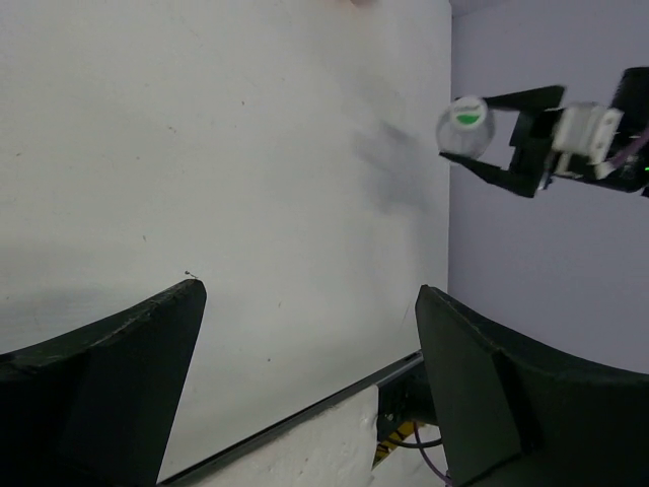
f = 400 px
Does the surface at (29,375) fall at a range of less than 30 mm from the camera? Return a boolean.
False
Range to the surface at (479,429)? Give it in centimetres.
I'd say 8.9 cm.
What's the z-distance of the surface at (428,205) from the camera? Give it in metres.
Roughly 0.716 m.
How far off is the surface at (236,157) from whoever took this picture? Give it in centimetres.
Somewhere near 32.1 cm.
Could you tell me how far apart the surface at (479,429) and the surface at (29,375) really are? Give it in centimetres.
They're about 8.9 cm apart.
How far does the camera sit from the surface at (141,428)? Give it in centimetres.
Around 10.2 cm.
